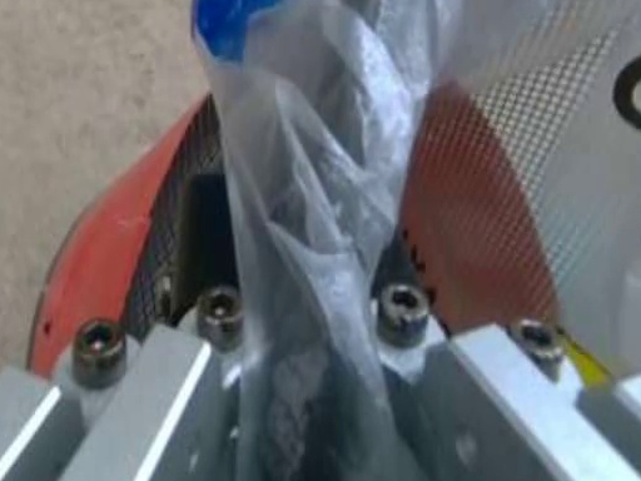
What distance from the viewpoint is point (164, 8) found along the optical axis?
44.3 cm

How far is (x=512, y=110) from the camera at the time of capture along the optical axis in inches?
7.56

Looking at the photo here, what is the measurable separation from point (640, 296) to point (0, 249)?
0.330m

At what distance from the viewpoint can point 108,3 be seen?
0.418m

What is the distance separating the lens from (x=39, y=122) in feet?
1.249

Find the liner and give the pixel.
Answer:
(316, 214)

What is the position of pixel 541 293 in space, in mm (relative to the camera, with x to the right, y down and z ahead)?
(74, 13, 225)

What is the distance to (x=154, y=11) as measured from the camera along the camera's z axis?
1.437ft

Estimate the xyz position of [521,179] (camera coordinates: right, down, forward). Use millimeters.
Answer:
(62, -15, 204)

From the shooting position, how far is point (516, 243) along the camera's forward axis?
0.709ft

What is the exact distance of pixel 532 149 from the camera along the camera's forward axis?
19.9 cm

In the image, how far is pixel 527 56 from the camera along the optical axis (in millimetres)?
177

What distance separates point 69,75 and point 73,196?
0.065 m
